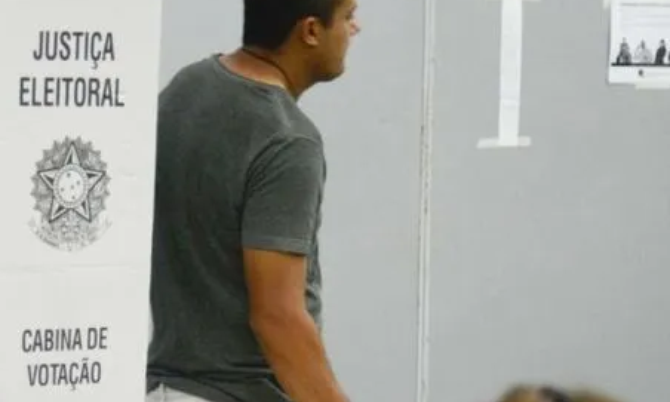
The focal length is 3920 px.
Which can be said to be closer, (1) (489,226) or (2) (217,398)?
(2) (217,398)

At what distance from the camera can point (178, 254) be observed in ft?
23.5

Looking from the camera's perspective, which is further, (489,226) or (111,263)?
(489,226)

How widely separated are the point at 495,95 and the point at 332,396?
268 cm

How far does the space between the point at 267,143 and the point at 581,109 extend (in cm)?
281

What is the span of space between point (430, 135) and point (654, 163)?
28.5 inches

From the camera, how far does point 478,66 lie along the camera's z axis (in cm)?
943

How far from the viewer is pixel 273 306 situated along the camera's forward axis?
6.89 metres

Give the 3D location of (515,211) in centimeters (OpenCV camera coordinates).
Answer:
(44, 3, 955)

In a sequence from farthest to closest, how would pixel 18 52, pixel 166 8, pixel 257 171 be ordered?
pixel 166 8 > pixel 257 171 > pixel 18 52

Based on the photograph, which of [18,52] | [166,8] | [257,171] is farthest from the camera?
[166,8]

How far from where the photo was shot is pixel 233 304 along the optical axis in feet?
23.1

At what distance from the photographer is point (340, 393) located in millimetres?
6927

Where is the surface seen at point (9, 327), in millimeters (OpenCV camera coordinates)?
(-478, 185, 5745)

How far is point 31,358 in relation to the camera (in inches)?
229

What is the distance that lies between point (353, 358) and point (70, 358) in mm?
3437

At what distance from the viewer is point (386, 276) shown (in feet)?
30.6

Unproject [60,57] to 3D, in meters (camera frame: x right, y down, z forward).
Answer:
(-0.41, -0.21, 5.79)

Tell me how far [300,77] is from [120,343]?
1.39m

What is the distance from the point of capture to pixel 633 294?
9816mm

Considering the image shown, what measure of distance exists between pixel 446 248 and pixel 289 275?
254 centimetres

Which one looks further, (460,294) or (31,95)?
(460,294)

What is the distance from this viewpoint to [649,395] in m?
9.88
